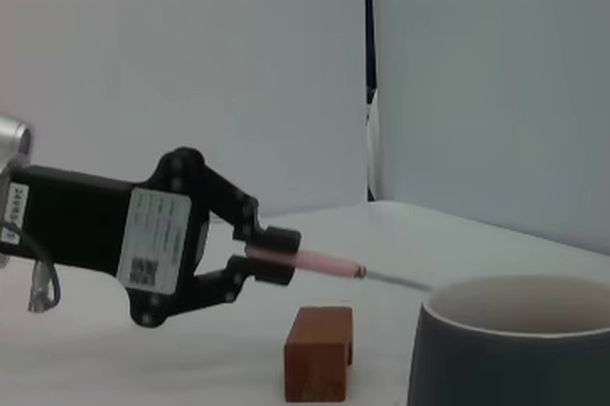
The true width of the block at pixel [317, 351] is 3 cm.
